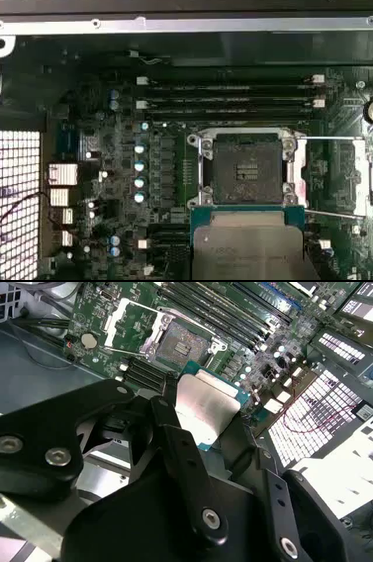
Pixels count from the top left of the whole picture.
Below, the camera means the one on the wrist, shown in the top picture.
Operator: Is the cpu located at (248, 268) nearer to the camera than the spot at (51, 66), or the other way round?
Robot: The cpu located at (248, 268).
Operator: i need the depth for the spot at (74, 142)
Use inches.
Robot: About 13.9 inches.
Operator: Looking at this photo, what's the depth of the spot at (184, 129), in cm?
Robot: About 34.3 centimetres.
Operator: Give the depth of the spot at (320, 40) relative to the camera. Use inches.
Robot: About 9.7 inches.
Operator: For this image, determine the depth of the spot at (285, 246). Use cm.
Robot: About 15.2 centimetres.
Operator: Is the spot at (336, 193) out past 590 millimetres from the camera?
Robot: No.
